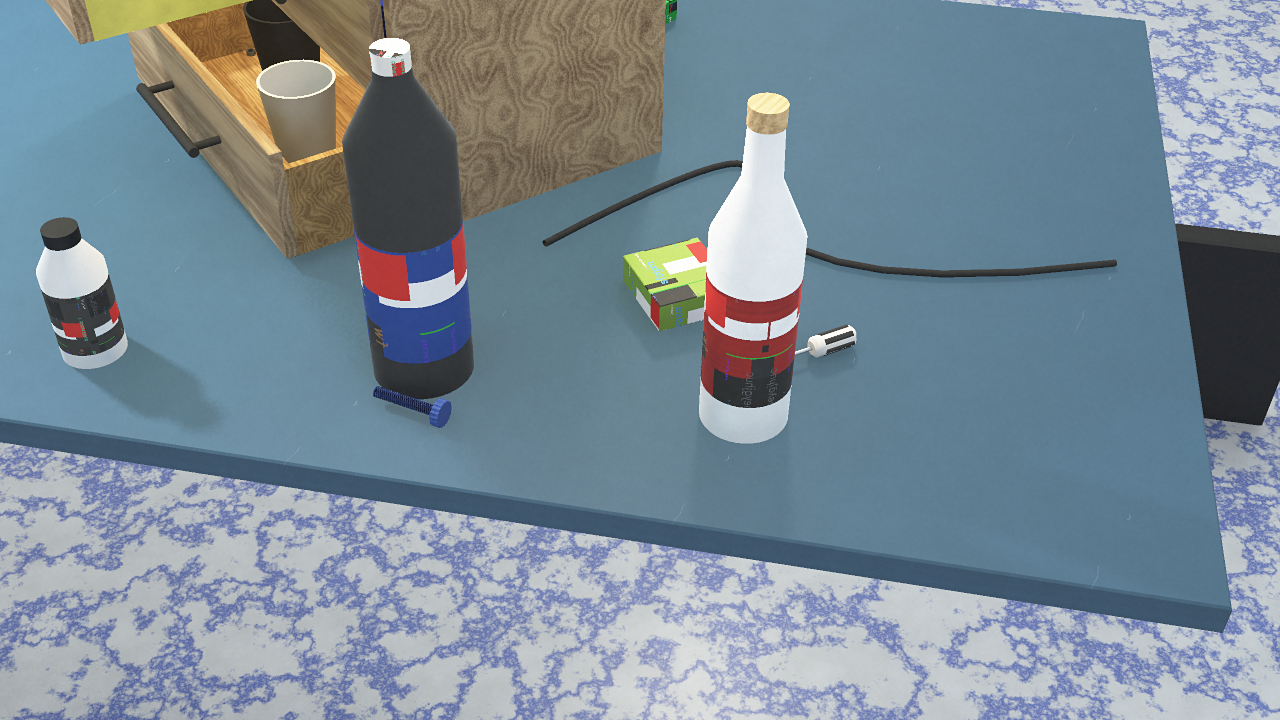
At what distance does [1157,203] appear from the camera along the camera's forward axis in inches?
58.64

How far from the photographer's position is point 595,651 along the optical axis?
211.9 centimetres

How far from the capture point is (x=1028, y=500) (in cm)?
116.2

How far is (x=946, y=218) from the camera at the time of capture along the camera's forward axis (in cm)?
146.3

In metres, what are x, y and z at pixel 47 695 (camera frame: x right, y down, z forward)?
(-0.836, 0.473, 2.046)

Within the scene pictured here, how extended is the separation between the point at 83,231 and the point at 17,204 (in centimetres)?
9.1

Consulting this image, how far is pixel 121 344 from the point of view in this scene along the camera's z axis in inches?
50.36

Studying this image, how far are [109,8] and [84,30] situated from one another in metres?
0.026

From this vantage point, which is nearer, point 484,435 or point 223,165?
point 484,435

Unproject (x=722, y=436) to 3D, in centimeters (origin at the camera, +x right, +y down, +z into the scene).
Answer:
(6.9, 6.4, 121.0)

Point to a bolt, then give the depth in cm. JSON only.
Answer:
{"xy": [434, 410], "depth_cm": 120.4}

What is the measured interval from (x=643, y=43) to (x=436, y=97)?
9.15 inches

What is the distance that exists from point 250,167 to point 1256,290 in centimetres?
167.1

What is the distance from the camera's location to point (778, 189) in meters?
1.076

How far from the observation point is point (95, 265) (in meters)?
1.223

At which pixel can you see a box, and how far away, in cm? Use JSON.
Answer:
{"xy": [669, 282], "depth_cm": 132.7}

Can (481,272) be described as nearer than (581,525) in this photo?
No

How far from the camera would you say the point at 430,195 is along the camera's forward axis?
1119 millimetres

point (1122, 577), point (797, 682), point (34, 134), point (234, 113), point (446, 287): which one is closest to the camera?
point (1122, 577)
